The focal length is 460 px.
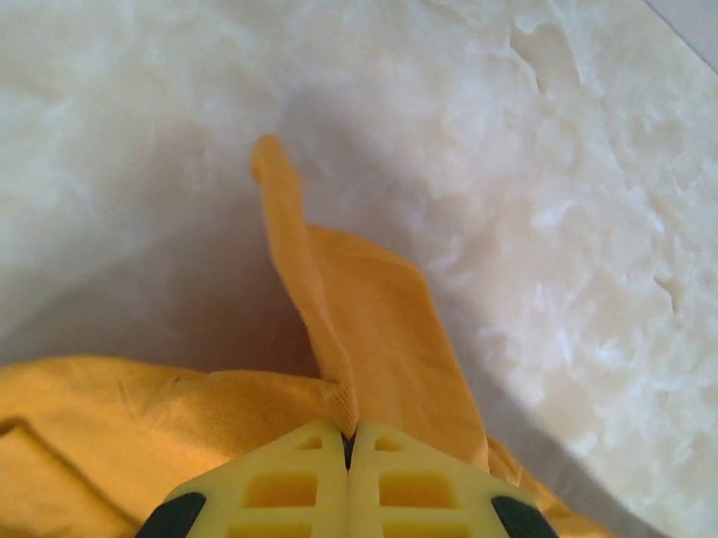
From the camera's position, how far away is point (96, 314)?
0.18 meters

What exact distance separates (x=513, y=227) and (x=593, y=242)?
0.05 meters

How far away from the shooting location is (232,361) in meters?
0.20

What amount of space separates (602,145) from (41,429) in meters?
0.29

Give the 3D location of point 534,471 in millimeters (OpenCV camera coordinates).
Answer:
(99, 115, 260)

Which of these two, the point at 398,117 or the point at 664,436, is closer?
the point at 398,117

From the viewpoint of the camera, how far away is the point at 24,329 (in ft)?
0.58

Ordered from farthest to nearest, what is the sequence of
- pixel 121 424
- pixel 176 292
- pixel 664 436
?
pixel 664 436 → pixel 176 292 → pixel 121 424

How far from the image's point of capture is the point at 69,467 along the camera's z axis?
0.17 meters

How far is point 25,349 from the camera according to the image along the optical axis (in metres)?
0.18

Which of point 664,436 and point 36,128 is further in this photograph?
point 664,436

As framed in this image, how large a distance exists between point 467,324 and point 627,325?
0.10 m

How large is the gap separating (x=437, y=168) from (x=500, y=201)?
3.8cm

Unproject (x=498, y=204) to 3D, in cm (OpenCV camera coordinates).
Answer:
(6.9, -3.2, 23.0)

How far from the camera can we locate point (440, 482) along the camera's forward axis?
71 mm

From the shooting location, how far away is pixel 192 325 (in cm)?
19.5

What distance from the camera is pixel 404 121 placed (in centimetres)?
21.1
